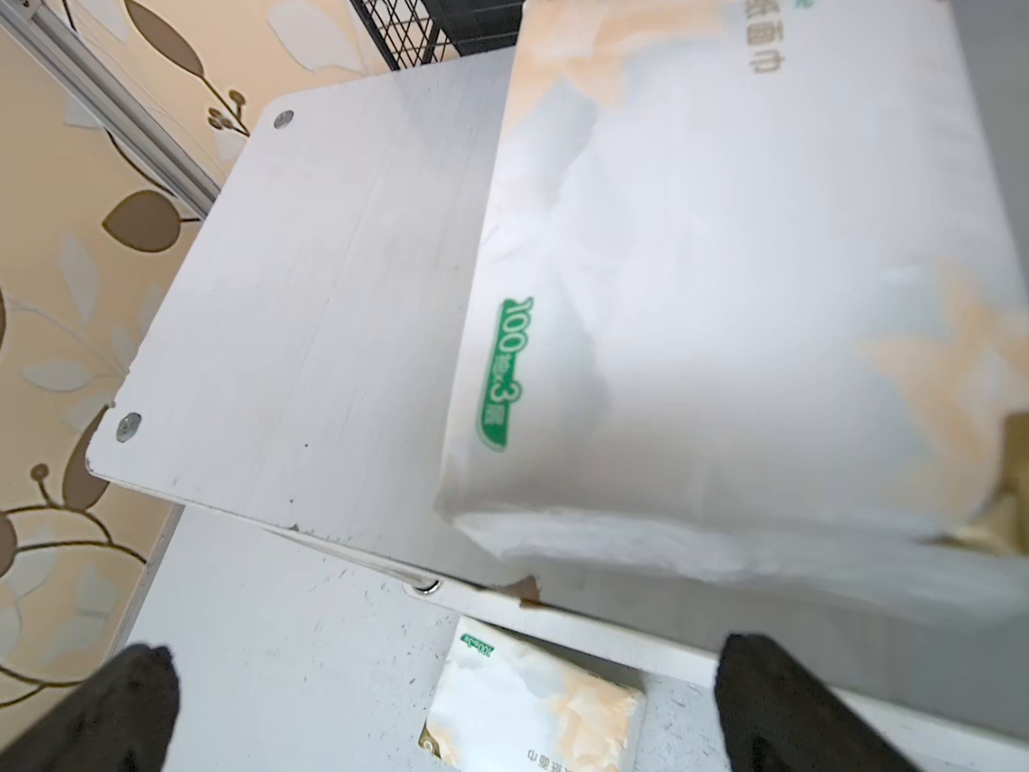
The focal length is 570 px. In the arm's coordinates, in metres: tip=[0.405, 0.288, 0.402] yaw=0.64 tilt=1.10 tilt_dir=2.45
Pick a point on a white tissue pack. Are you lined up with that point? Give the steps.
White tissue pack: pixel (755, 396)
Where the gripper would land if it went straight down: (669, 738)
Gap right in the picture: about 0.058 m
Gap up in the picture: about 0.034 m
Picture right, in the arm's axes = (cos(yaw), sin(yaw)) = (cos(0.64), sin(0.64)) = (0.802, 0.597)
Picture up, in the arm's axes = (-sin(yaw), cos(yaw)) = (-0.597, 0.802)
Move = gap right * picture right + gap up * picture up = 0.058 * (0.802, 0.597) + 0.034 * (-0.597, 0.802) = (0.026, 0.062) m
Target = tip + move = (0.405, 0.288) + (0.026, 0.062) = (0.431, 0.350) m
Length of the move = sqrt(0.026^2 + 0.062^2) = 0.067 m
Lined up (within 0.02 m)? 0.067 >= 0.02, so no
